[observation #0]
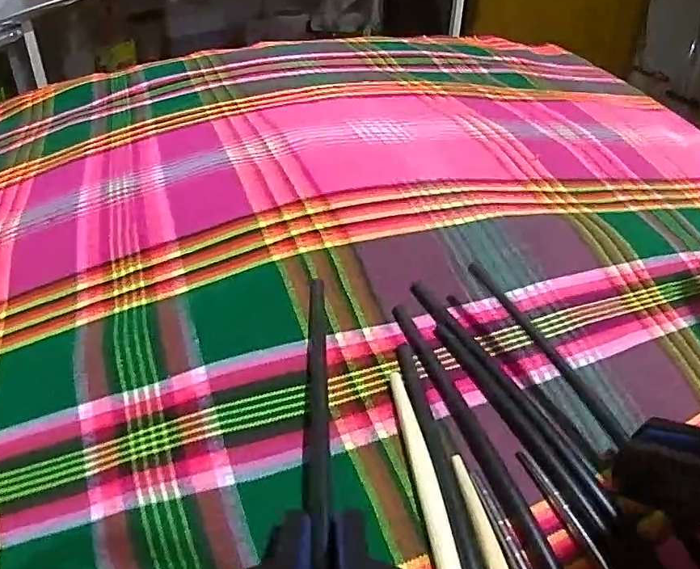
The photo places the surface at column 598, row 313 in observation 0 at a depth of 18.3 cm.
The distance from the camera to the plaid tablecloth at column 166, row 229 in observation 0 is 19.7 cm.
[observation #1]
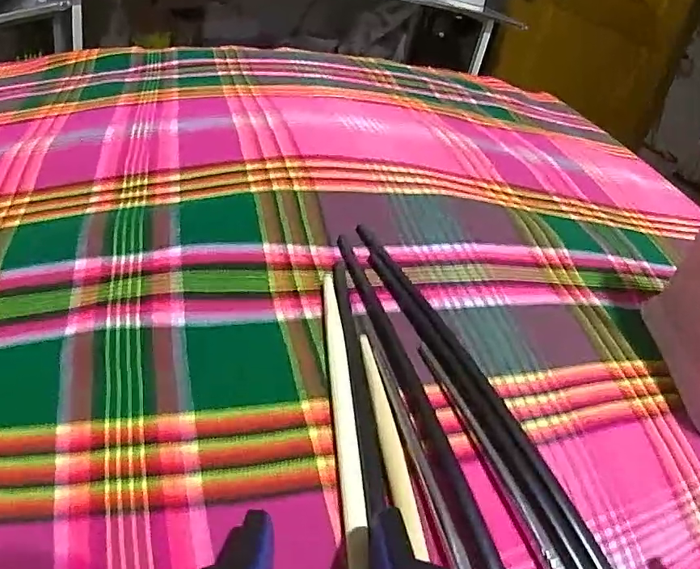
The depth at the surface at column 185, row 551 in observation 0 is 11.0 cm.
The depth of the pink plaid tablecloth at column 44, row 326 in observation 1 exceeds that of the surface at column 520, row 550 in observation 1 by 2.7 cm.
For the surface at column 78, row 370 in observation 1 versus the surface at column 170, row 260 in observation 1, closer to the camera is the surface at column 78, row 370 in observation 1.
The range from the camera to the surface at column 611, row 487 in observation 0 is 13.0 cm.
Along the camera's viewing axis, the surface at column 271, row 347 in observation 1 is 16.7 cm out.
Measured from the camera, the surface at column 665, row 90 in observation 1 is 269.5 cm away.
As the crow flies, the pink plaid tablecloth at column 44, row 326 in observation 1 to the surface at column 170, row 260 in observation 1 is 5.5 cm.
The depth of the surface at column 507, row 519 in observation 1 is 13.3 cm.
